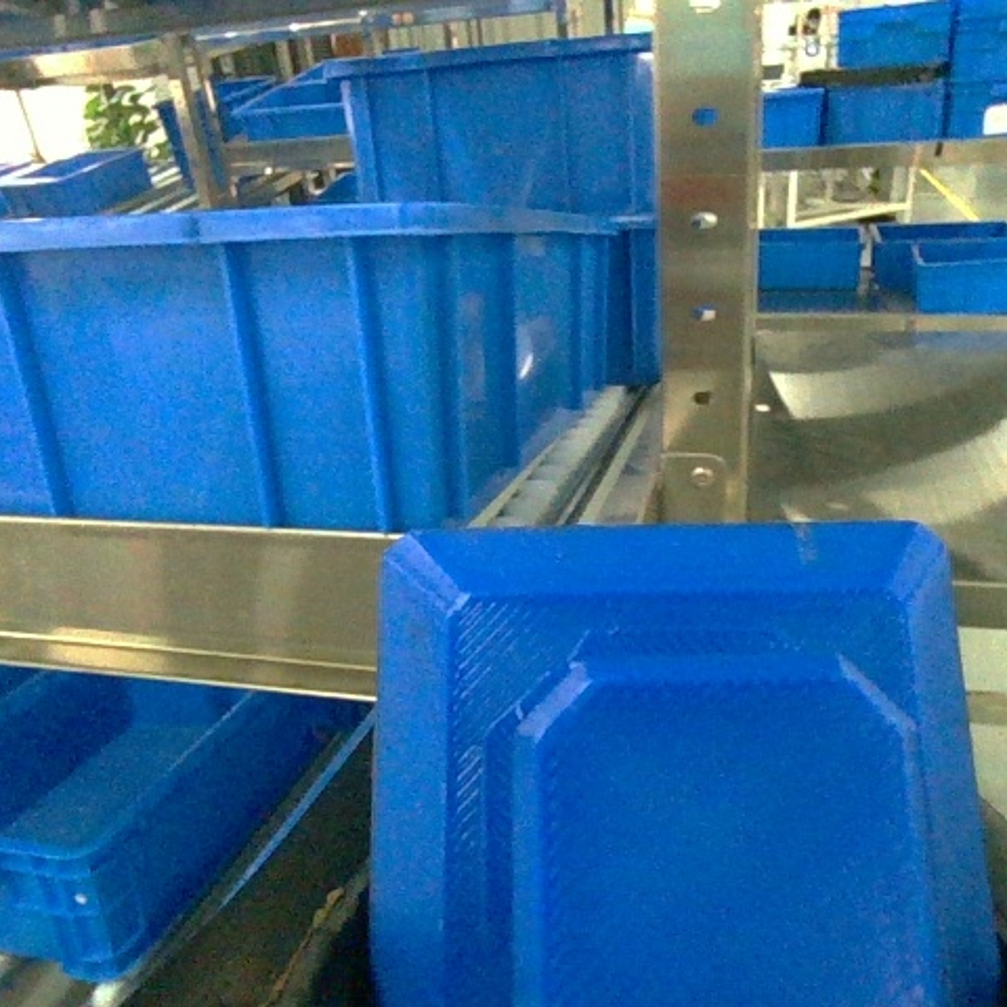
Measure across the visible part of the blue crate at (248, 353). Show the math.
Physical span ≈ 16.0 cm
Edge pixels: (248, 210), (248, 523)
Apparent span = 523 - 210 = 313 px
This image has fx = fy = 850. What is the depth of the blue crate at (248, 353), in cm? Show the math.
Depth = focal length × physical span / apparent span = 850 × 16.0 / 313 = 43.5 cm
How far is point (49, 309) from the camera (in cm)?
43.2
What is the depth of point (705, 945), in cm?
6.3
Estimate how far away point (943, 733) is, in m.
0.07
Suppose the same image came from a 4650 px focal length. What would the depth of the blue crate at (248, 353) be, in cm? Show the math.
Depth = focal length × physical span / apparent span = 4650 × 16.0 / 313 = 237.7 cm
